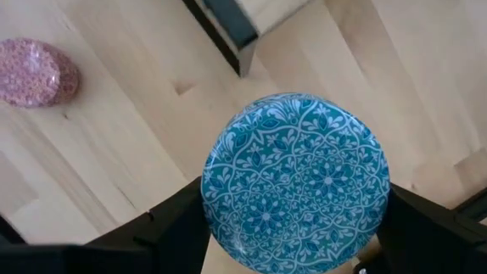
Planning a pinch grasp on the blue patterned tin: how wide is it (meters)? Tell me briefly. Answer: Best guess: 0.057 meters.
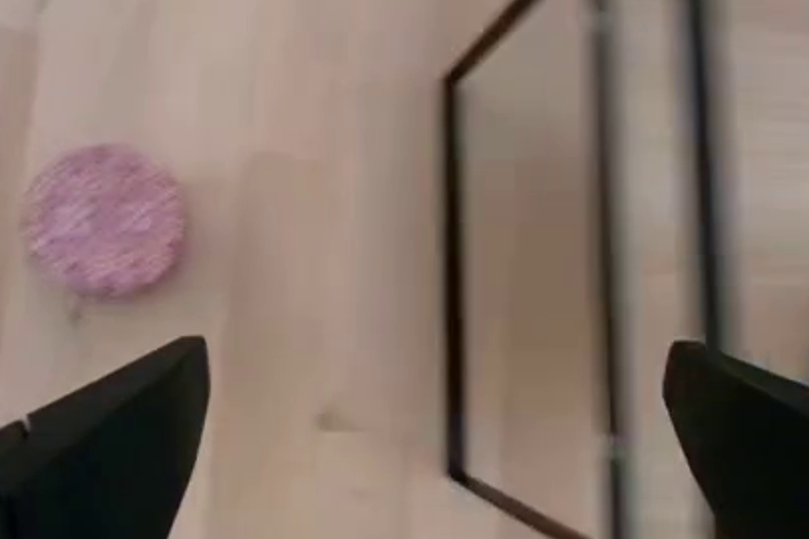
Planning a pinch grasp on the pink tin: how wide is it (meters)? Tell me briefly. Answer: Best guess: 0.059 meters.
